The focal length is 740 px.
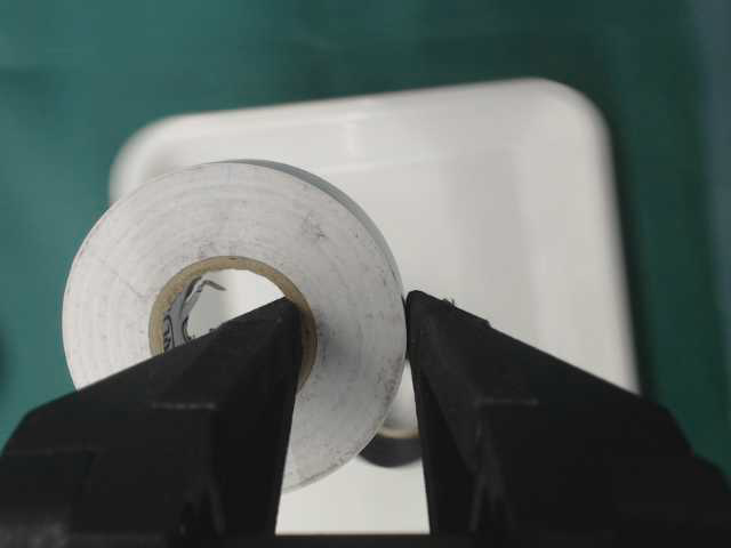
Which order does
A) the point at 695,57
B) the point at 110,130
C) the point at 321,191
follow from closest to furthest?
the point at 321,191 < the point at 110,130 < the point at 695,57

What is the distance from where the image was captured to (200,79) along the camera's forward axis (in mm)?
352

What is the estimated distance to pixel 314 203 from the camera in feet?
0.47

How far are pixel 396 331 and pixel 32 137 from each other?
262mm

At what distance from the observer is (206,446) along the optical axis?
3.44 inches

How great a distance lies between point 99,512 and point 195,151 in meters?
0.29

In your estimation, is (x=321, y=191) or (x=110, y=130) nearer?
(x=321, y=191)

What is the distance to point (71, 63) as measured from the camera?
34.3 cm

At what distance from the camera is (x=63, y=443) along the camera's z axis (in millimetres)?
80

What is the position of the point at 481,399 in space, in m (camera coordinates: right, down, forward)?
(0.015, 0.014, 0.091)

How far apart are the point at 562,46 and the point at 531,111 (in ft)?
0.16

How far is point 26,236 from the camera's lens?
1.119 ft

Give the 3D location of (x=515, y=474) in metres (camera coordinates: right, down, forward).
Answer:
(0.016, 0.020, 0.078)

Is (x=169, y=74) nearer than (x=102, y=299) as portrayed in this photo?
No

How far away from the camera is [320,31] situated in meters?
0.36

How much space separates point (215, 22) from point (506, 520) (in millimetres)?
322

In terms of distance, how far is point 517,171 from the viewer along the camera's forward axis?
379mm

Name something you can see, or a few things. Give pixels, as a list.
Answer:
- white tape roll (234, 309)
